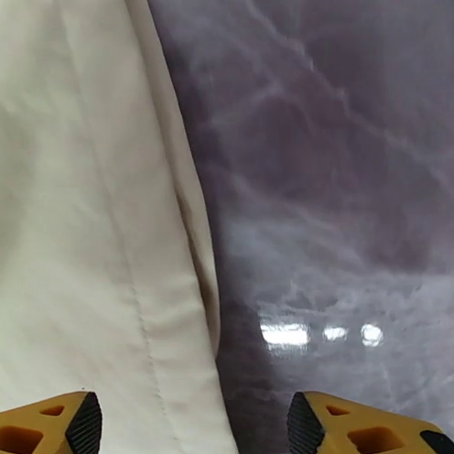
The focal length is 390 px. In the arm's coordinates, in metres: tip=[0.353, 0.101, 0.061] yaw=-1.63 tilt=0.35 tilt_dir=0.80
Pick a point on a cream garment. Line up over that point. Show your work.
Cream garment: at (13, 237)
Spot straight below the gripper: (236, 321)
Error right in the image ≈ -0.092 m
Error up in the image ≈ 0.027 m
Image right, in the arm's axes = (cos(yaw), sin(yaw)) = (cos(-1.63), sin(-1.63)) = (-0.059, -0.998)
Image up, in the arm's axes = (-sin(yaw), cos(yaw)) = (0.998, -0.059)
Move = error right × image right + error up × image up = -0.092 × (-0.059, -0.998) + 0.027 × (0.998, -0.059) = (0.032, 0.090) m
Target = tip + move = (0.353, 0.101) + (0.032, 0.090) = (0.385, 0.191) m
Length of the move = √(0.032² + 0.090²) = 0.096 m
Already lined up (within 0.02 m)? 0.096 ≥ 0.02, so no
